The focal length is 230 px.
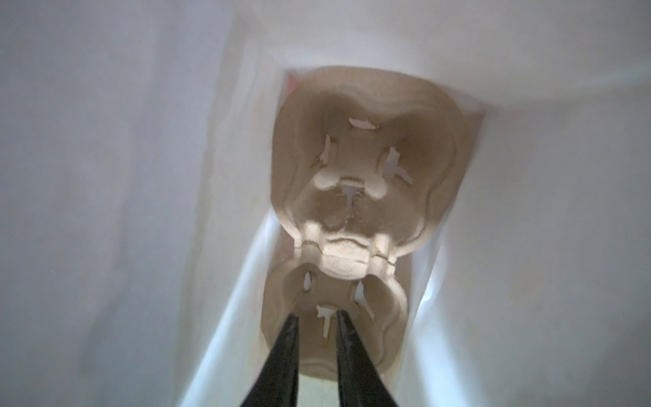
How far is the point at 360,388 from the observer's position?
0.059 meters

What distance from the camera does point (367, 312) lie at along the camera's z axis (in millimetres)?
147

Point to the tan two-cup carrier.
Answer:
(366,175)

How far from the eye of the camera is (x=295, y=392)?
82 millimetres

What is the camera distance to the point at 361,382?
0.060 m

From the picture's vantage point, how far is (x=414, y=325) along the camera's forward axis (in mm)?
170

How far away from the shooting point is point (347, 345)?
0.073 metres

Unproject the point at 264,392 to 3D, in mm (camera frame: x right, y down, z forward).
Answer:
(-13, 47, 58)

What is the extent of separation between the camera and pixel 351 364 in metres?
0.066

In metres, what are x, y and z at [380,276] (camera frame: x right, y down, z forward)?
(0.038, 0.045, 0.135)

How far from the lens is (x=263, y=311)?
0.502 feet
